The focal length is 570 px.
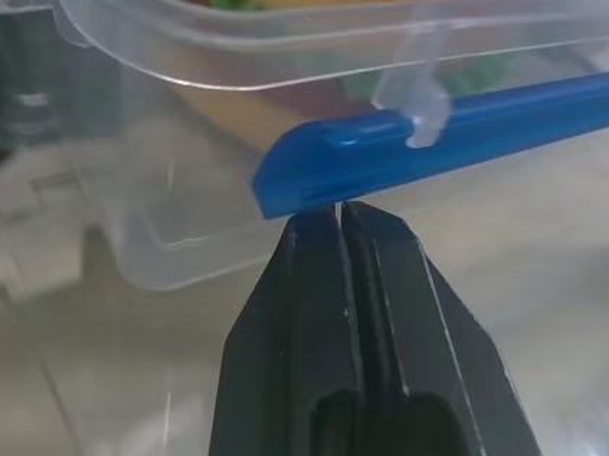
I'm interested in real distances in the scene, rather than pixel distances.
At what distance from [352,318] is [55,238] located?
11.1cm

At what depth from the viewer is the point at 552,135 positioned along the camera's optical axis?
0.387 feet

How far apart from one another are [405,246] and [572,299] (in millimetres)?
146

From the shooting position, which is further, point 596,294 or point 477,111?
point 596,294

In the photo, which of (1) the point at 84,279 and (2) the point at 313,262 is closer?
(2) the point at 313,262

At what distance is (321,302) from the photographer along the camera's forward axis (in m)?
0.068

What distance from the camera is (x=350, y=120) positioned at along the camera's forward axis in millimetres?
83

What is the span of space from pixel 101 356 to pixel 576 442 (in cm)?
13.1

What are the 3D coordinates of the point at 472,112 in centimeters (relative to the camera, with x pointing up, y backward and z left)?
(1.9, -9.4, -2.8)

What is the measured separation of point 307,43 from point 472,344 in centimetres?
4.3

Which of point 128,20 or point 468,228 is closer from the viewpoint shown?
point 128,20

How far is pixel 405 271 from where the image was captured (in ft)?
0.240

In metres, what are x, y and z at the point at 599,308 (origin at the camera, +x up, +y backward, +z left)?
(-0.028, -0.198, -0.102)

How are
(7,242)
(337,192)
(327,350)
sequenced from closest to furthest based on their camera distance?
(327,350), (337,192), (7,242)

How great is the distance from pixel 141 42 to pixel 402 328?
4.7cm

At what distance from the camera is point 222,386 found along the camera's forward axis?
0.062 metres

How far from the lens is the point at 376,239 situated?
0.079 metres

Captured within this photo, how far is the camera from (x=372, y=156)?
0.285 feet

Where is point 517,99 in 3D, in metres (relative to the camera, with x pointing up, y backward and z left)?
(0.023, -0.101, -0.038)

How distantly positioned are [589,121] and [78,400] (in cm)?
13.6

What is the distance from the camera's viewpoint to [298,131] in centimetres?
8.1

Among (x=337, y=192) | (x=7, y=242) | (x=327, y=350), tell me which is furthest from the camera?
(x=7, y=242)

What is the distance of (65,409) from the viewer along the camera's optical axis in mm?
140
